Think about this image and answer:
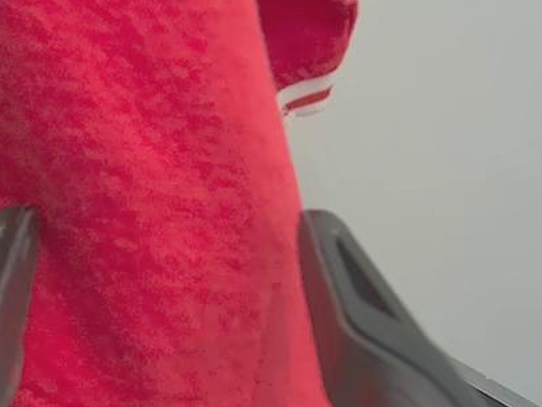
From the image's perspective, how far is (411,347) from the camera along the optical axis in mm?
84

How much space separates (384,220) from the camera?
0.665 m

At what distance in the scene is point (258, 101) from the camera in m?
0.110

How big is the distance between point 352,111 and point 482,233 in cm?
15.5

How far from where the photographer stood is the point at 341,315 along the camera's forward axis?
8.9 cm

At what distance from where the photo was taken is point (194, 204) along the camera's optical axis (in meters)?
0.111

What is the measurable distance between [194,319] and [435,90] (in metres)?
0.509

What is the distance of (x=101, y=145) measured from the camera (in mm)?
102

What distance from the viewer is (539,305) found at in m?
0.630

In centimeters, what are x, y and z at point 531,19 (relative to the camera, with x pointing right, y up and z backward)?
(19.3, 13.9, -53.0)

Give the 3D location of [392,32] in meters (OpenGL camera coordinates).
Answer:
(0.102, 0.145, -0.582)

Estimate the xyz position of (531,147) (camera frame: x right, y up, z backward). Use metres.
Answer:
(0.206, 0.045, -0.573)

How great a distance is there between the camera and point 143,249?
0.110 meters

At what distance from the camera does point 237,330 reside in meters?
0.120
